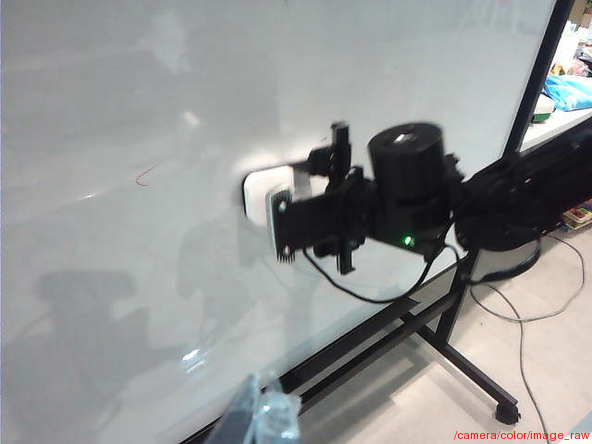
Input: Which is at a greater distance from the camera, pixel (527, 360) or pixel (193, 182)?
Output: pixel (527, 360)
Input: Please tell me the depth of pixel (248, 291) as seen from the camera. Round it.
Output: 24 inches
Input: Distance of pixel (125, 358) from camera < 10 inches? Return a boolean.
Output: false
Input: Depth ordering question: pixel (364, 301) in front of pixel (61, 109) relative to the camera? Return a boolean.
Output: false
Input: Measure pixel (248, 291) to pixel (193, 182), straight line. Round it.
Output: 8 inches
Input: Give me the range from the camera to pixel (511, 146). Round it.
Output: 35 inches
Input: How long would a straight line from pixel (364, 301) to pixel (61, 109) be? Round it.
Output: 25 inches
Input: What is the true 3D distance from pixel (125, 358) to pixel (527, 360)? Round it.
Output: 55 inches
